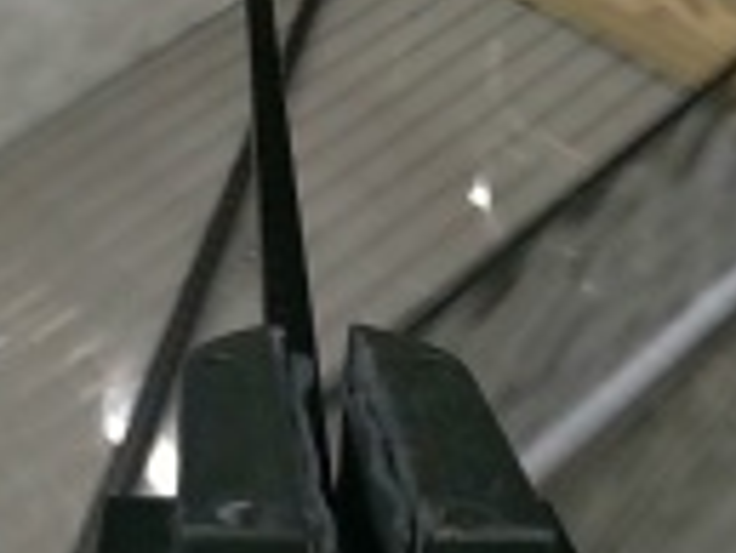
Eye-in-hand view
Prompt: Which one is farther, camera-wise: point (x=2, y=493) or point (x=99, y=37)?
Response: Point (x=99, y=37).

Prompt: Point (x=544, y=544) — depth? Give it in cm.
Response: 7.5 cm.

Prompt: Point (x=14, y=333) — depth? Give it in cm.
Response: 27.0 cm.

Prompt: I need to know: is point (x=151, y=236) nearer the camera than point (x=407, y=413) is? Yes or no?
Response: No.

Prompt: Kindly provide the distance between point (x=151, y=236) and point (x=544, y=544). Give it in cm.
Response: 22.4 cm.

Prompt: How far off is point (x=14, y=333) from point (x=2, y=493)? Give it in cm.
Response: 4.2 cm.

